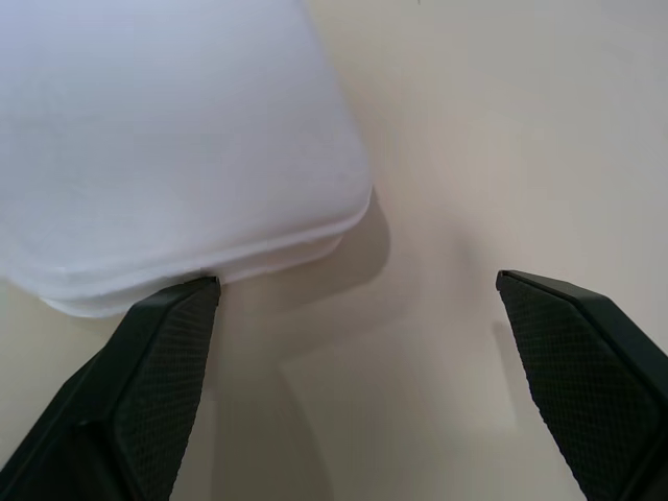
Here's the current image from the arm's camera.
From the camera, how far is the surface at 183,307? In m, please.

0.074m

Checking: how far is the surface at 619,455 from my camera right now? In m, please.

0.061m

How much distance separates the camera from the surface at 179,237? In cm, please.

8.3cm

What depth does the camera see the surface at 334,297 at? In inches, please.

4.6in

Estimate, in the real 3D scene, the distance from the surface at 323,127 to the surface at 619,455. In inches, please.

3.3in

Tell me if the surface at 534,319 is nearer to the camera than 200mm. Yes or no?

yes

